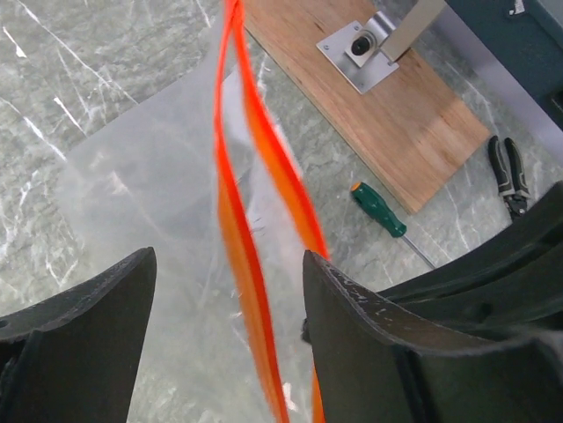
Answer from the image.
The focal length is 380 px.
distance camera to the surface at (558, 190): 14.0 cm
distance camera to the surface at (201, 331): 38.7 cm
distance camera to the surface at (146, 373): 35.7 cm
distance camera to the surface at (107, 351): 9.3 cm
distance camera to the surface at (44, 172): 38.0 cm
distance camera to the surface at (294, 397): 40.1 cm
